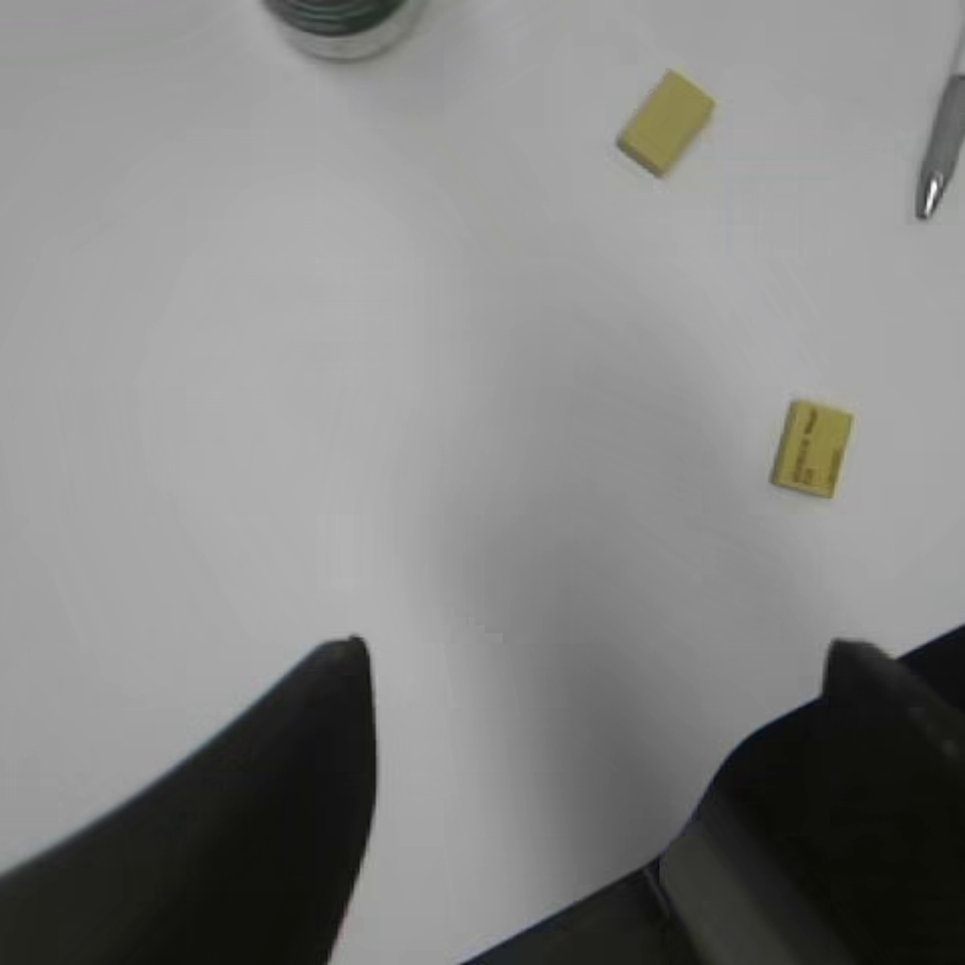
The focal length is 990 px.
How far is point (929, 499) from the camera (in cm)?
36.3
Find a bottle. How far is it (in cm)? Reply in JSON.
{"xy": [328, 29], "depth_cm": 32.8}
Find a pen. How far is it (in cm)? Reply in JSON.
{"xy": [959, 99], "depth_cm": 35.5}
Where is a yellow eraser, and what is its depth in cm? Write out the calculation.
Location: (678, 109)
Edges: (639, 161), (695, 87)
Size in the image = √((695 - 639)² + (161 - 87)²) = 93 px
Physical size ≈ 3.2 cm
Depth = focal length × physical size / size in the image = 990 × 3.2 / 93 = 34.1 cm
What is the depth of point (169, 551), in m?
0.342
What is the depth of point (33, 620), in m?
0.339
